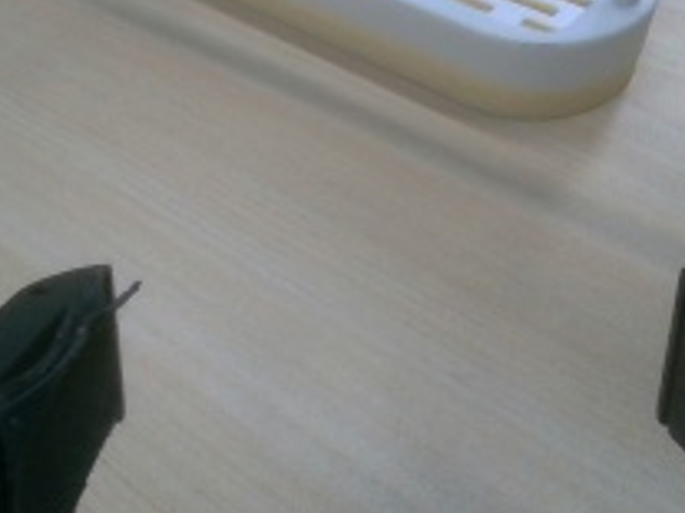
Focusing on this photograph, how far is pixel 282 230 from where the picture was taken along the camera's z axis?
0.18 m

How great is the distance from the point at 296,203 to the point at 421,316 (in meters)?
0.05

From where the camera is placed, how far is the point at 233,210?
0.607 feet

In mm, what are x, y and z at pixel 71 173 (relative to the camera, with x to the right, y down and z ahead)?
(-75, -23, 196)

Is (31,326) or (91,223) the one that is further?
(91,223)

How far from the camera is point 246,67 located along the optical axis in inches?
8.64

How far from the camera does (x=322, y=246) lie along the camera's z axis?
17.7 centimetres

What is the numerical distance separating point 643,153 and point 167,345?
0.13m

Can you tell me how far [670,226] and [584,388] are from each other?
0.05m

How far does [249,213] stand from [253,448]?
0.207 ft

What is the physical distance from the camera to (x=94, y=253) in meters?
0.18

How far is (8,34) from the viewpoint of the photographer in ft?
0.77

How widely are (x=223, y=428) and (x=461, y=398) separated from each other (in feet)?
0.16

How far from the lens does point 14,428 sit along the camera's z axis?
66 millimetres

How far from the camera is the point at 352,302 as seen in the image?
0.546ft

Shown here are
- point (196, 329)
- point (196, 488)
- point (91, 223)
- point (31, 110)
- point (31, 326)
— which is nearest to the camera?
point (31, 326)

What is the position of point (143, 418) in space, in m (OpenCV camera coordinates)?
(-0.042, 0.034, 0.151)

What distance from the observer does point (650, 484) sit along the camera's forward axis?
0.456 ft

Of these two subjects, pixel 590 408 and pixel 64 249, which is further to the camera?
pixel 64 249

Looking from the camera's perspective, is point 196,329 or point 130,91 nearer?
point 196,329

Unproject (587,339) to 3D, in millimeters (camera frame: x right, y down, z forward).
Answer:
(53, 18, 158)

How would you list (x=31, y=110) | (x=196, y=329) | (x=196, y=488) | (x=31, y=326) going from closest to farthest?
(x=31, y=326) → (x=196, y=488) → (x=196, y=329) → (x=31, y=110)

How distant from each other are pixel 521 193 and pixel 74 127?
127mm
